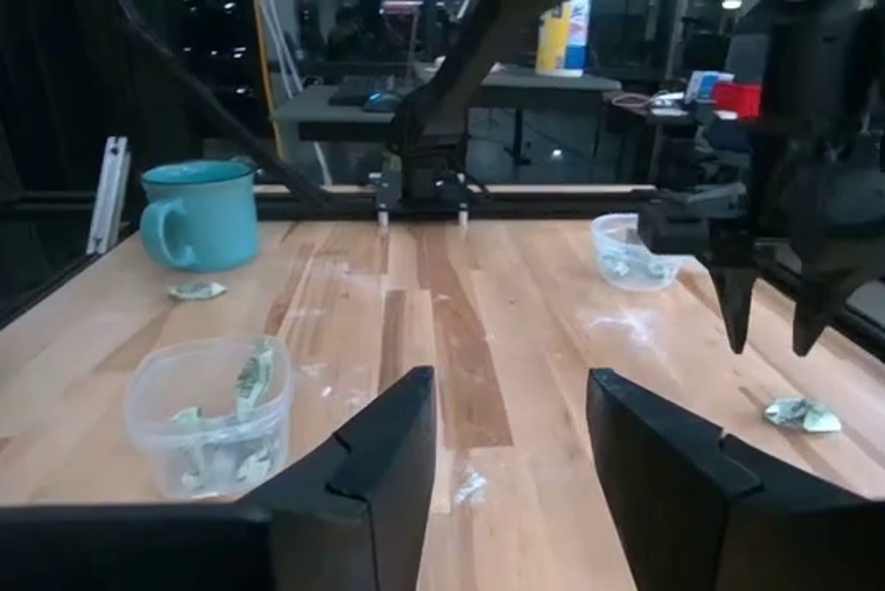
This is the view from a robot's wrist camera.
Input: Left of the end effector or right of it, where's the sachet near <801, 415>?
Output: Right.
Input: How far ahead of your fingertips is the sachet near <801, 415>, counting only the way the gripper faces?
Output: 21.7 cm.
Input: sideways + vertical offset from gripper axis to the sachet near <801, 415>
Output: 21.9 cm right, 14.9 cm down.
